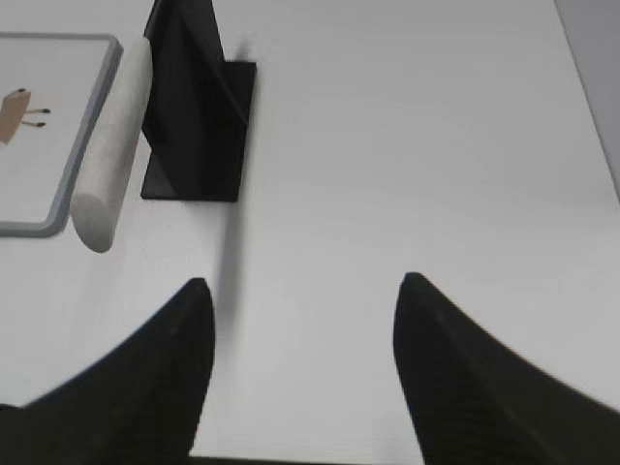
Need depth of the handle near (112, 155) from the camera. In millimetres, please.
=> The camera is 231 millimetres from the handle near (112, 155).
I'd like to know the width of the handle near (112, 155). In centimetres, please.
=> Just about 2.2 centimetres.
